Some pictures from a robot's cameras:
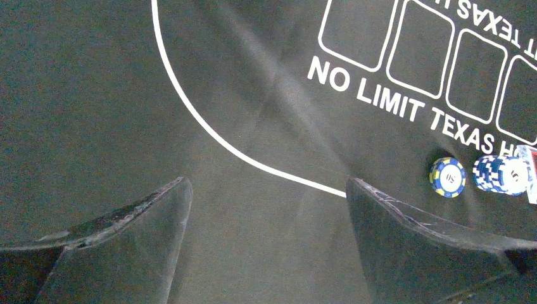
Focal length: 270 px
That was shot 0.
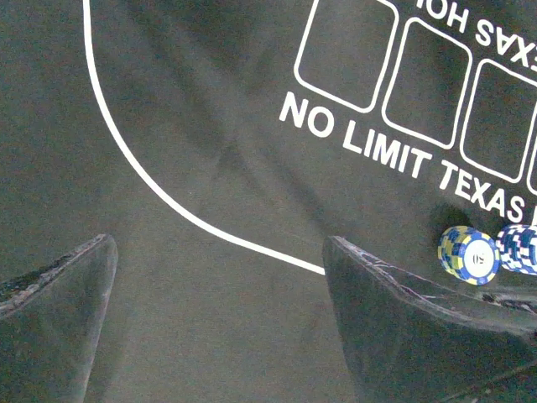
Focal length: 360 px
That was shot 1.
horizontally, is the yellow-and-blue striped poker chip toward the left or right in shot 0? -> Right.
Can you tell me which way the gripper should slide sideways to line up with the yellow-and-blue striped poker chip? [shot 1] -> Right.
